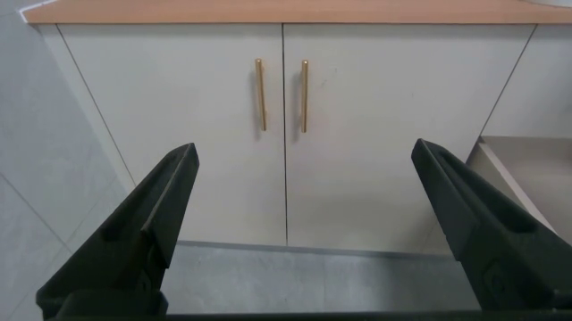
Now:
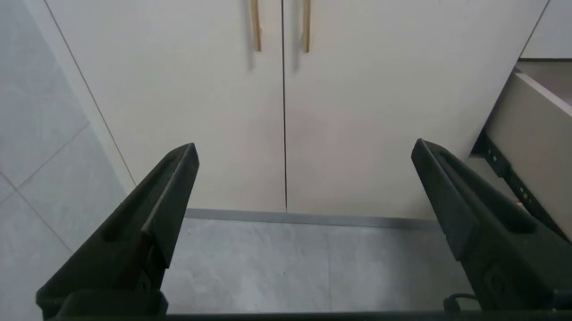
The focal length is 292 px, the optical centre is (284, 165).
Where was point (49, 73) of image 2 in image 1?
[86, 142]
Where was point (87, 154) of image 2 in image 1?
[114, 203]
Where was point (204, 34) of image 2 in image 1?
[218, 114]
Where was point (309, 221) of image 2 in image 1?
[307, 250]
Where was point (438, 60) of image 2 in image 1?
[414, 135]
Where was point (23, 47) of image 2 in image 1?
[68, 126]
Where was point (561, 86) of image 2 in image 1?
[518, 154]
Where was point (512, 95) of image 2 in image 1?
[478, 161]
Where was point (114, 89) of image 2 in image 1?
[140, 151]
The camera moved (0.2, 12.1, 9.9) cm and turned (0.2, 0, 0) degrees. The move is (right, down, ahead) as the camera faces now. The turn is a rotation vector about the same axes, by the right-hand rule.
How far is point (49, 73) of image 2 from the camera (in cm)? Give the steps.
In image 1: (86, 142)
Lens distortion: small
Without the rotation = (86, 142) rotated by (-0.2, 0, 0) degrees = (86, 143)
Shift in y = 143 - 73 = 70 px
Pixels from centre = 143 - 165 = -22 px
Depth = (focal length · move down - pixels from centre · move ahead) / shift = (292 · 12.1 - (-22) · 9.9) / 70 = (3533.2 - (-217.8)) / 70 = 3751 / 70 = 53.6 cm
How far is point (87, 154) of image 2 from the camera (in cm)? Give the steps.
In image 1: (114, 203)
Lens distortion: small
Without the rotation = (114, 203) rotated by (-0.2, 0, 0) degrees = (114, 204)
Shift in y = 204 - 154 = 50 px
Pixels from centre = 204 - 165 = 39 px
Depth = (focal length · move down - pixels from centre · move ahead) / shift = (292 · 12.1 - 39 · 9.9) / 50 = (3533.2 - 386.1) / 50 = 3147.1 / 50 = 62.9 cm
